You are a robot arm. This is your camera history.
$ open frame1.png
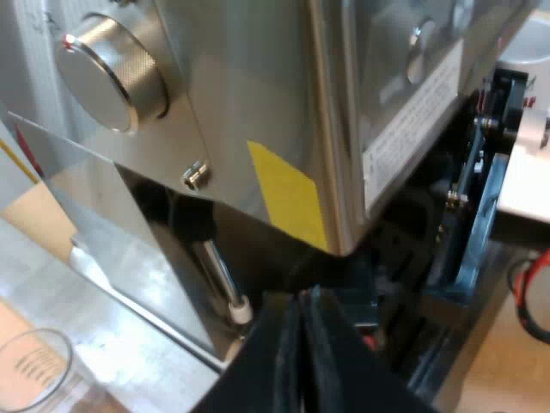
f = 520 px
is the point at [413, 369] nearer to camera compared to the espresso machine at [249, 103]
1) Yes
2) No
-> 2) No
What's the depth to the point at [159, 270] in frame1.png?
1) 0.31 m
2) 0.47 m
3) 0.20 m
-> 1) 0.31 m
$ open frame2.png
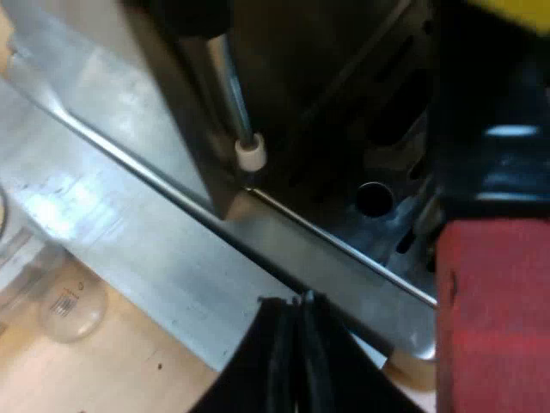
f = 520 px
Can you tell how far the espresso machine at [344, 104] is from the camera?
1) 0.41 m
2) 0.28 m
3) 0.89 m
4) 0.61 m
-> 2) 0.28 m
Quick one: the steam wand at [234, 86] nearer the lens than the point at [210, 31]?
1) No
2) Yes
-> 1) No
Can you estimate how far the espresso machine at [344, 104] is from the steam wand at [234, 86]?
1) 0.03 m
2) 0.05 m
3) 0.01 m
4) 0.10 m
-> 4) 0.10 m
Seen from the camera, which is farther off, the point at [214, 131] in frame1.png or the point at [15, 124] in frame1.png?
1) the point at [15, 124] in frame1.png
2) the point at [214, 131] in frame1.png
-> 1) the point at [15, 124] in frame1.png
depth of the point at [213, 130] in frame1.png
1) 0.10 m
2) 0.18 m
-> 2) 0.18 m
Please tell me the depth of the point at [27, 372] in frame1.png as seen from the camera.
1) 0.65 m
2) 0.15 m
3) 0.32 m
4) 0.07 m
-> 3) 0.32 m
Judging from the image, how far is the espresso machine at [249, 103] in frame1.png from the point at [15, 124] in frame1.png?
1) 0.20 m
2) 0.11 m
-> 1) 0.20 m
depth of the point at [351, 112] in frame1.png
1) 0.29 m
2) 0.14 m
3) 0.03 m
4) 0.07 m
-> 2) 0.14 m
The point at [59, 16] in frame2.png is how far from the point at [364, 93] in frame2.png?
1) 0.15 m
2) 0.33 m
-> 1) 0.15 m
